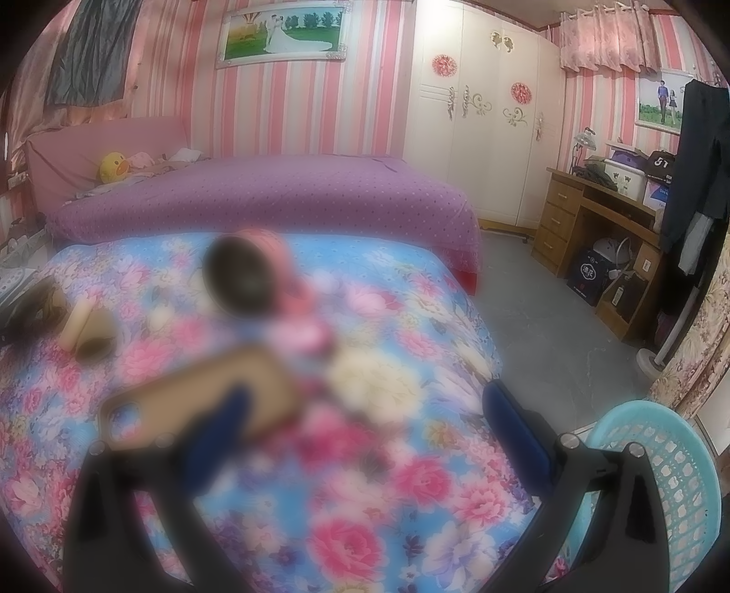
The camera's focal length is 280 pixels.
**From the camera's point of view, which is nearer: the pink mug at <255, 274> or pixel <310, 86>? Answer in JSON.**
{"answer": "pink mug at <255, 274>"}

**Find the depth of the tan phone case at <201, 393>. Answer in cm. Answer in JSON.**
{"answer_cm": 16}

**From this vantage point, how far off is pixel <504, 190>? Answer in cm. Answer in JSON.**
{"answer_cm": 221}

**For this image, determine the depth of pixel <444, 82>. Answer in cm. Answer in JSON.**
{"answer_cm": 169}

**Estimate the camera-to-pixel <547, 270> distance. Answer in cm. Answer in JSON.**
{"answer_cm": 176}

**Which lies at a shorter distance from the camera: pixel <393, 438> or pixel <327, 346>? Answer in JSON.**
{"answer": "pixel <393, 438>"}

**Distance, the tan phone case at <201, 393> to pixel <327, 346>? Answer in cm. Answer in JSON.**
{"answer_cm": 10}

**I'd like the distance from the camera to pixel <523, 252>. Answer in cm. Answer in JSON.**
{"answer_cm": 201}

